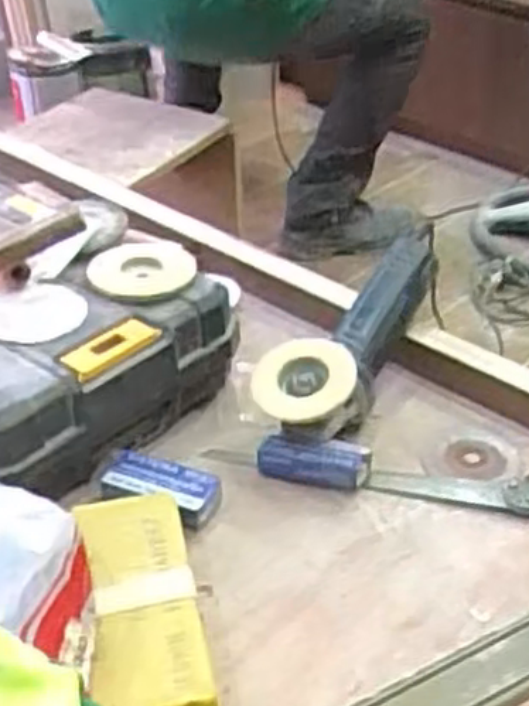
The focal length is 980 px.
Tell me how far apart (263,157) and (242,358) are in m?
1.372

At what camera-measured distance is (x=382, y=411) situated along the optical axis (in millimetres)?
1001

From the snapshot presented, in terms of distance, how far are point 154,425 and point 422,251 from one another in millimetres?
352

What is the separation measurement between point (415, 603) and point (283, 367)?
24.7 centimetres

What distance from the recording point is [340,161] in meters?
1.992

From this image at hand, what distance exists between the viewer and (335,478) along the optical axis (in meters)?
0.893

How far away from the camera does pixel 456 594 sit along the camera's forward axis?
0.798m

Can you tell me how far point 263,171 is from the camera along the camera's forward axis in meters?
2.362

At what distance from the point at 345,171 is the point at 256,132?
0.524 meters

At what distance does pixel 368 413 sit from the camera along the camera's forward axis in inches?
37.99

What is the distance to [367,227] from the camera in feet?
6.481

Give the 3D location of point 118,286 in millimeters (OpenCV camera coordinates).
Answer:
(-139, -64, 961)

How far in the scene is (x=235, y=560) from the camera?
2.742 feet

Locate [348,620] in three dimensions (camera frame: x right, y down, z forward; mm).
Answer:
(67, 212, 778)

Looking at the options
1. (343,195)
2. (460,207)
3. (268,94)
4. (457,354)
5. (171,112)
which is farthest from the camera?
(268,94)

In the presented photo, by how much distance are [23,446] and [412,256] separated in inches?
18.91

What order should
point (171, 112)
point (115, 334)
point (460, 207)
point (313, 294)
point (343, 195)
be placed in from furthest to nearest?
point (460, 207)
point (343, 195)
point (171, 112)
point (313, 294)
point (115, 334)

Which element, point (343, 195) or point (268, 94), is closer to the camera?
point (343, 195)

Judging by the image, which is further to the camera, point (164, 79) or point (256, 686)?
point (164, 79)

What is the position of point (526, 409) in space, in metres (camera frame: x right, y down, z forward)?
(0.265, 0.057, 0.974)

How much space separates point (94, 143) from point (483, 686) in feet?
4.000

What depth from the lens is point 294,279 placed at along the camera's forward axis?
3.742ft

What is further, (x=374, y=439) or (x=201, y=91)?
(x=201, y=91)
